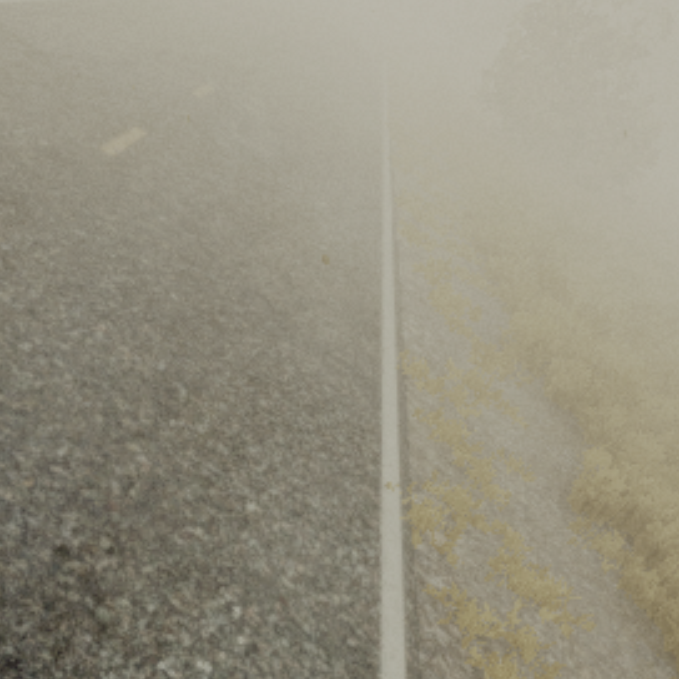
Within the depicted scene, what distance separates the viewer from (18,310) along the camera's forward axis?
518 cm

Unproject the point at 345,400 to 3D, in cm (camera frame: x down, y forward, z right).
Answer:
(53, 683, 1)

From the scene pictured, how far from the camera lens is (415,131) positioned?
23381 mm

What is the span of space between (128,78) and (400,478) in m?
8.60

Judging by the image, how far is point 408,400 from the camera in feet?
25.8

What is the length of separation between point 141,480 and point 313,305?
405 cm

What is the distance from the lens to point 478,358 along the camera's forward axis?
10.1 m

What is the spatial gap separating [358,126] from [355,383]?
12.9 meters

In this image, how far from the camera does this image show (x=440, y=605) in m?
5.32

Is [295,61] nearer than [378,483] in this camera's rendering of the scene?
No

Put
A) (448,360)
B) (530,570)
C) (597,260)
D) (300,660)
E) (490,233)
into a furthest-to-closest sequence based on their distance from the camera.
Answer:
(597,260) > (490,233) > (448,360) > (530,570) > (300,660)

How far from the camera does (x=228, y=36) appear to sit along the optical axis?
2095 centimetres

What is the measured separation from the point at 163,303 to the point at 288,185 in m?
5.48

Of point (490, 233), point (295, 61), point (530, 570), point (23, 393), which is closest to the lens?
point (23, 393)

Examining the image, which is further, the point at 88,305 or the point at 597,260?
the point at 597,260

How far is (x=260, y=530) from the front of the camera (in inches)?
184

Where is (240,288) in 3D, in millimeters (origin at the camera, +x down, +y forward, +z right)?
(-465, 7576, -967)

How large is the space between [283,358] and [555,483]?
307cm

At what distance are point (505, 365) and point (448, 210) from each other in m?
6.74

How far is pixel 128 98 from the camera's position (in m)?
11.2

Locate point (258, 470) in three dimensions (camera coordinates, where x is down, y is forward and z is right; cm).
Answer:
(87, 519, -55)

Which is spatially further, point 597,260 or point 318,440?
point 597,260

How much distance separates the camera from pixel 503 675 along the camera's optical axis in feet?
16.2
